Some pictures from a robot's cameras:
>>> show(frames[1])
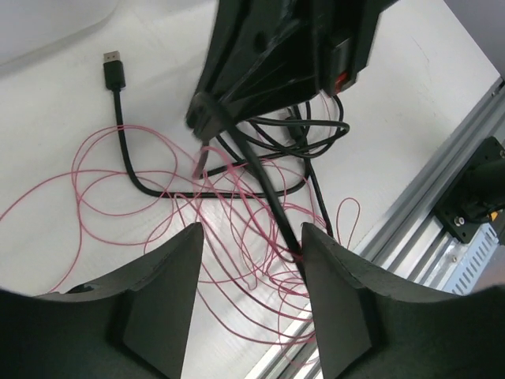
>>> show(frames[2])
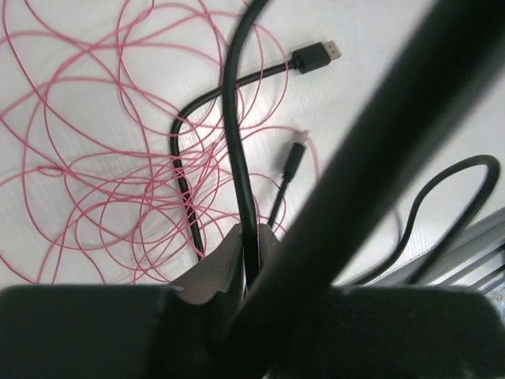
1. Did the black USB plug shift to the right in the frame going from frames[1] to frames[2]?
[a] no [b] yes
[b] yes
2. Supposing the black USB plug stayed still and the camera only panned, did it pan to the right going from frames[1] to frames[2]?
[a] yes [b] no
[b] no
